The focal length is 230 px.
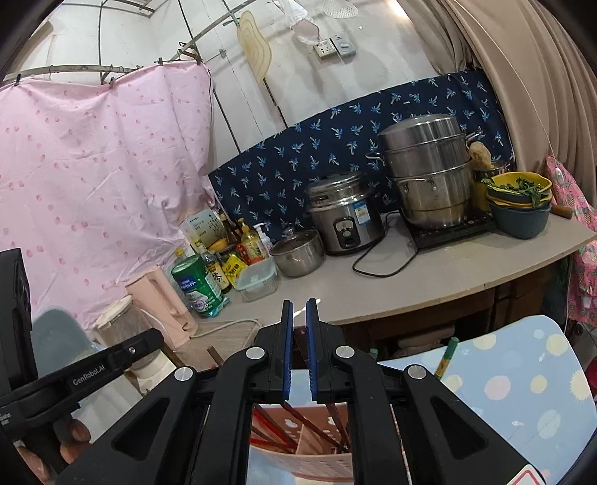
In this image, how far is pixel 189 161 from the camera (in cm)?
92.0

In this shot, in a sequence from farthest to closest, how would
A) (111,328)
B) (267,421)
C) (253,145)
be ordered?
(253,145), (111,328), (267,421)

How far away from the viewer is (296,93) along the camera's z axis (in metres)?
0.918

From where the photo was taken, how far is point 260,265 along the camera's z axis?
85.7 cm

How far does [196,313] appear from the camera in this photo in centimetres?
76.1

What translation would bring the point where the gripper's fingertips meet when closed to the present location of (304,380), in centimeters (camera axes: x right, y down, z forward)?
(0.8, 23.1, 29.6)

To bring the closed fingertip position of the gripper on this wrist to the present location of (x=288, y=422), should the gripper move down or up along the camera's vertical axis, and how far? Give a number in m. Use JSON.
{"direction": "down", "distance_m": 0.187}

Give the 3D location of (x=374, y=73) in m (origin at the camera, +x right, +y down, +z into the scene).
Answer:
(0.342, -0.815, 0.792)

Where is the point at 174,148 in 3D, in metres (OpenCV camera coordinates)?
(-0.553, -0.452, 0.840)

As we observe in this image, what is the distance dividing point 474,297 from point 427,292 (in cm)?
21.8

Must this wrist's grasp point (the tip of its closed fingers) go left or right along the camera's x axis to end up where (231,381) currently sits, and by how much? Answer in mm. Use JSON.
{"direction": "left", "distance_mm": 23}

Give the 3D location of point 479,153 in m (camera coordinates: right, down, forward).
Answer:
(0.594, -0.321, 0.542)

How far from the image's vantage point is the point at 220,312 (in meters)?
0.770

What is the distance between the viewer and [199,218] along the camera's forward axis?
3.384 feet

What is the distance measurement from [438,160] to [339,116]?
19.61 inches

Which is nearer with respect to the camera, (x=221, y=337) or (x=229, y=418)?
(x=229, y=418)

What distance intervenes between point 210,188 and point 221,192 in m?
0.061

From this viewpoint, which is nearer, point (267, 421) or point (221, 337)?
point (267, 421)

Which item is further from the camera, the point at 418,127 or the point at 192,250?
the point at 192,250

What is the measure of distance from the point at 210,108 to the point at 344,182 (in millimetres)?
884

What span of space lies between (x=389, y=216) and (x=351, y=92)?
60.8cm

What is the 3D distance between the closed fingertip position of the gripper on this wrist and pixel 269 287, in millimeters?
630

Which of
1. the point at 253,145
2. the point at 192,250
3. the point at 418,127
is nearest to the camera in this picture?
the point at 418,127

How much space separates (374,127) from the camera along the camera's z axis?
0.811 meters

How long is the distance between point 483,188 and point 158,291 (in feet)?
3.387

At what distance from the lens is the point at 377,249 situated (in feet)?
2.465

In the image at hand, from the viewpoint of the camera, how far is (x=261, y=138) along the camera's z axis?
105.5cm
